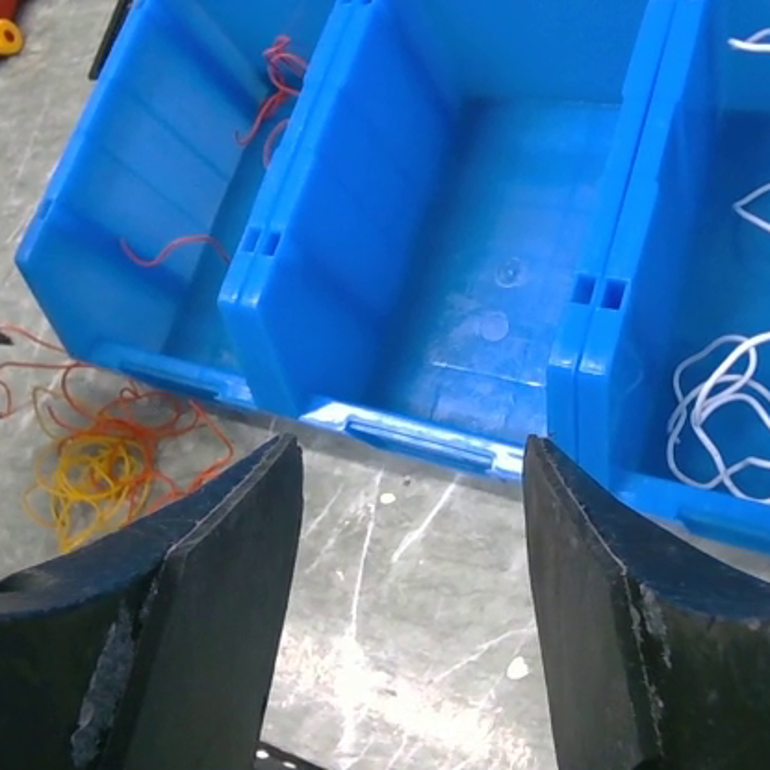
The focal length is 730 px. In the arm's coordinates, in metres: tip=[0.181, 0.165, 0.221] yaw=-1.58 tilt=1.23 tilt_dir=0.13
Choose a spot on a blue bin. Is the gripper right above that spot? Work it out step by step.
Blue bin: at (409, 301)
Going straight down, the gripper lands at: (596, 544)
Error right in the image ~ -0.097 m
Error up in the image ~ 0.137 m
Image right, in the arm's axes = (cos(yaw), sin(yaw)) = (cos(-1.58), sin(-1.58)) = (-0.009, -1.000)
Image up, in the arm's axes = (-sin(yaw), cos(yaw)) = (1.000, -0.009)
Move = error right * image right + error up * image up = -0.097 * (-0.009, -1.000) + 0.137 * (1.000, -0.009) = (0.138, 0.096) m
New position = tip + move = (0.181, 0.165) + (0.138, 0.096) = (0.319, 0.261) m
Distance to move = sqrt(0.138**2 + 0.096**2) = 0.168 m
Lined up (within 0.02 m)? 0.168 >= 0.02, so no
